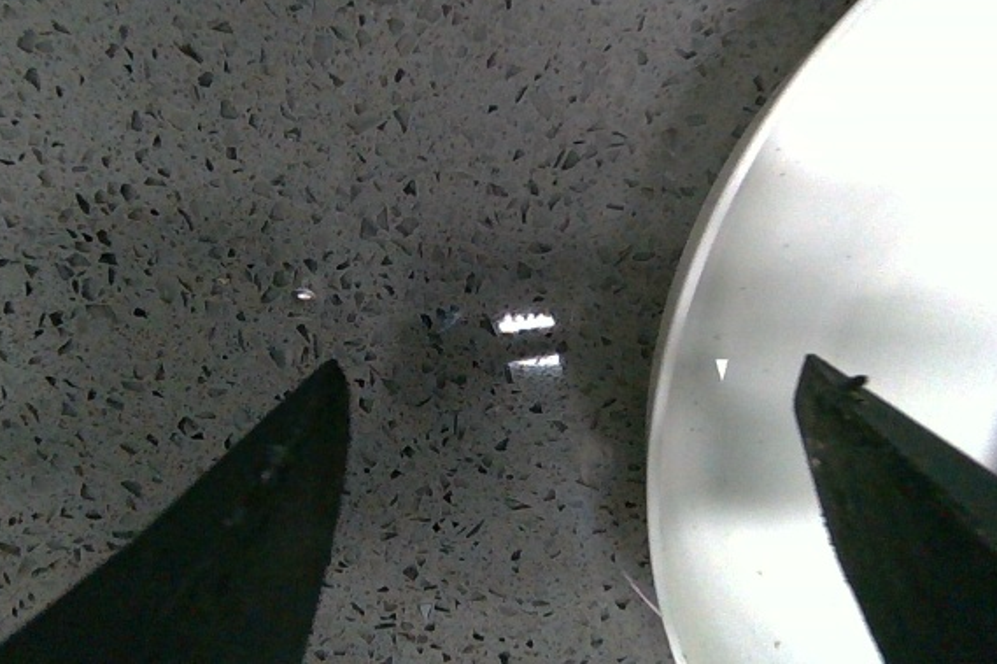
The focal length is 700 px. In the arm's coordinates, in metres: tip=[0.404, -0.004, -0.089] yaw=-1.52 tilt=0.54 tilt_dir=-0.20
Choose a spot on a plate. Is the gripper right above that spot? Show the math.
Plate: at (875, 233)
Going straight down, the gripper lands at: (549, 365)
Offset right in the image ≈ 0.056 m
Offset up in the image ≈ 0.023 m
Image right, in the arm's axes = (cos(yaw), sin(yaw)) = (cos(-1.52), sin(-1.52)) = (0.051, -0.999)
Image up, in the arm's axes = (-sin(yaw), cos(yaw)) = (0.999, 0.051)
Move = offset right · image right + offset up · image up = 0.056 · (0.051, -0.999) + 0.023 · (0.999, 0.051) = (0.026, -0.055) m
New position = tip + move = (0.404, -0.004) + (0.026, -0.055) = (0.430, -0.059) m
Distance to move = √(0.026² + (-0.055)²) = 0.061 m
Lined up (within 0.02 m)? 0.061 ≥ 0.02, so no
